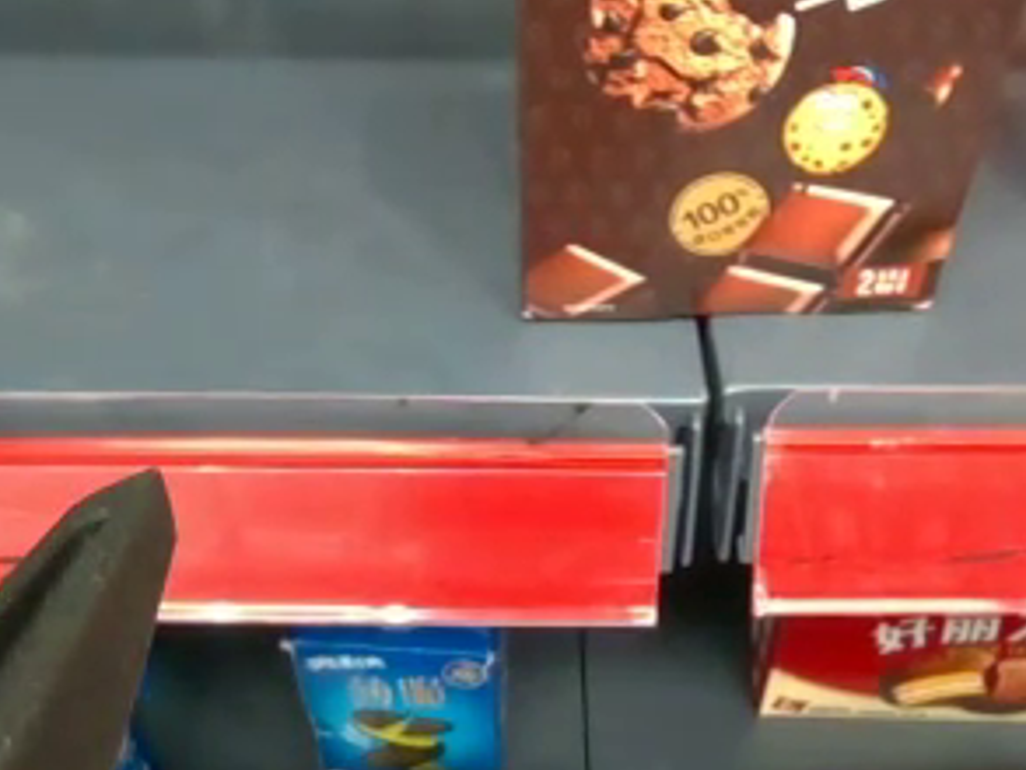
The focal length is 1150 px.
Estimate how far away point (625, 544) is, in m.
0.230
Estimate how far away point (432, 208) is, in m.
0.268
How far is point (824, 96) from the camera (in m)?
0.201
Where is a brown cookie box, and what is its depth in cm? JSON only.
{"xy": [695, 22], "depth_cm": 19.1}
